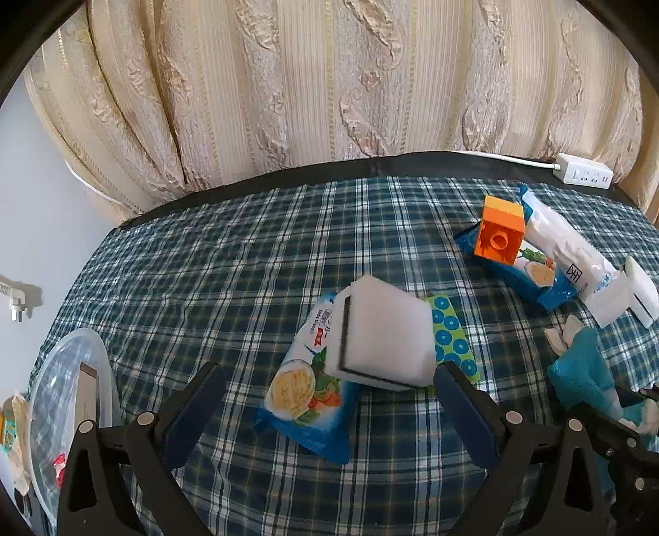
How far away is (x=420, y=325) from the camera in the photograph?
119 mm

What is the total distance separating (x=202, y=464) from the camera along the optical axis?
11.4 cm

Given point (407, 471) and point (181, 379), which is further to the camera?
point (181, 379)

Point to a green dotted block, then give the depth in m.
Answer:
(451, 334), 0.133 m

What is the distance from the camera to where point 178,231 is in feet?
0.979

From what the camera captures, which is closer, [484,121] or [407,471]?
[407,471]

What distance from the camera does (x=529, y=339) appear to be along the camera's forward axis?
13.1 cm

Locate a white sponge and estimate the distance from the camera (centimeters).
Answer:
(383,338), 10.5 centimeters

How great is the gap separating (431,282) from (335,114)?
0.259 meters

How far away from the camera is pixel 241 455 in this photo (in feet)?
0.388

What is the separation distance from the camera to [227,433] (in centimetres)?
12.8

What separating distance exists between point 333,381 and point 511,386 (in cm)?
10.8

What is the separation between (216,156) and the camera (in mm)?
321

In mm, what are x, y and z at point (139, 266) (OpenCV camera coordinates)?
(-255, -29, 266)

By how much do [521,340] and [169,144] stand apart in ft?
1.547

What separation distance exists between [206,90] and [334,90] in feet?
0.563

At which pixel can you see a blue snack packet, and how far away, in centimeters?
(307,384), 12.2 centimeters

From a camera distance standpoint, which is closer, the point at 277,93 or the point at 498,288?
the point at 498,288

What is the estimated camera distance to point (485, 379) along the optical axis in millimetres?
123

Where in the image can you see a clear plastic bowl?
(66, 412)

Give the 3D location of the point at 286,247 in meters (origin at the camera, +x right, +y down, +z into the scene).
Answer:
(-0.041, -0.039, 0.230)
